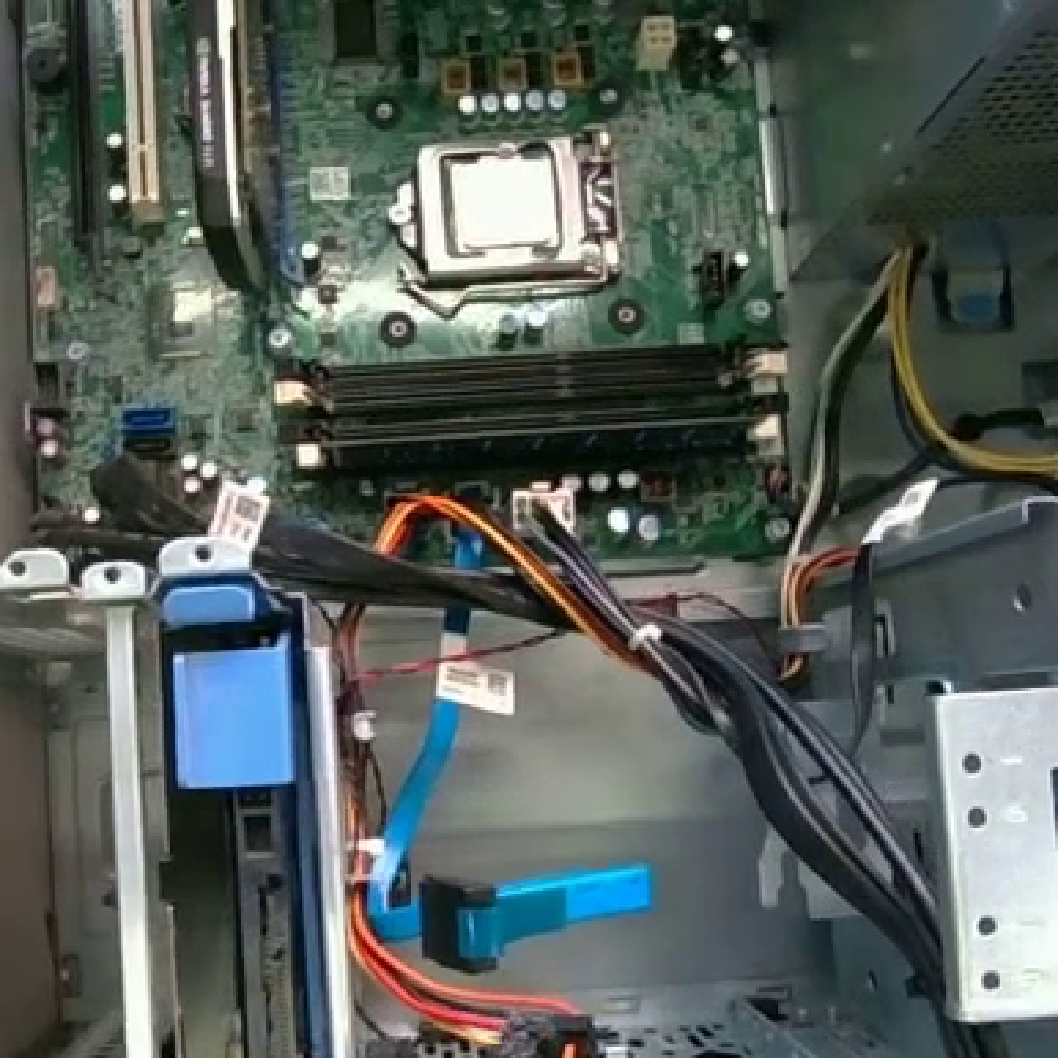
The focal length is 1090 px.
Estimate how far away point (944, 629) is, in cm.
26.2
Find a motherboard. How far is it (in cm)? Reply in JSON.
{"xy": [374, 245], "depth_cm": 35.6}
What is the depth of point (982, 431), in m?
0.359
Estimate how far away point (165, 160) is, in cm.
35.4
